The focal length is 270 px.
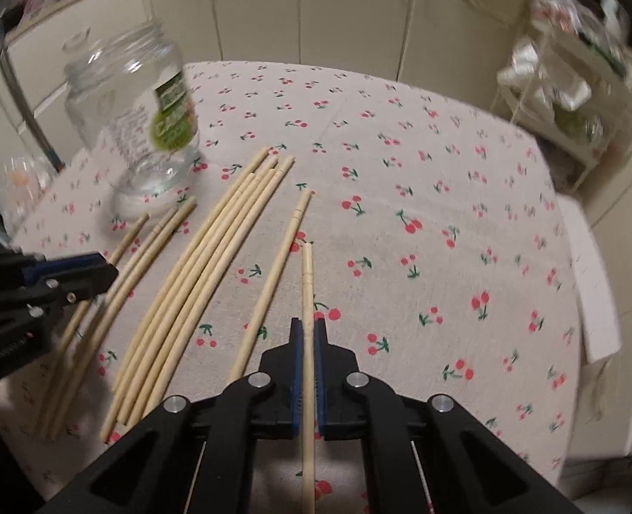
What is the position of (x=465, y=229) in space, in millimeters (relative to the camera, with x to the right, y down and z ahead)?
(101, -19, 162)

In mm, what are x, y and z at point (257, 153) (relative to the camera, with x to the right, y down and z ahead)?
(-45, -80, 195)

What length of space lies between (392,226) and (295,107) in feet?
0.507

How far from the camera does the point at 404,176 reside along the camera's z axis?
184mm

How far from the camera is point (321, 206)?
0.168m

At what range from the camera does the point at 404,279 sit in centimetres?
14.4

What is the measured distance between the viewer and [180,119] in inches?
5.50

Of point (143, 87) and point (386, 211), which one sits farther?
point (386, 211)

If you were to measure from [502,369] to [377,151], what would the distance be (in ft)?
0.576

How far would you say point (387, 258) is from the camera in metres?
0.151

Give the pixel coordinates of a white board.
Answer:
[593,284]

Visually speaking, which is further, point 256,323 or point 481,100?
point 481,100

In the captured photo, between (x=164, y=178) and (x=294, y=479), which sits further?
(x=164, y=178)

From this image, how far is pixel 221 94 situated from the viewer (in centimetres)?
24.5

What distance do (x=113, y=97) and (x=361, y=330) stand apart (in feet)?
0.602

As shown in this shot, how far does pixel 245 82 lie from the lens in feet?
0.839

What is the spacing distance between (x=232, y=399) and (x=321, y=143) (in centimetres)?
18.8

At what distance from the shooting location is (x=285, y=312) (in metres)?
0.135
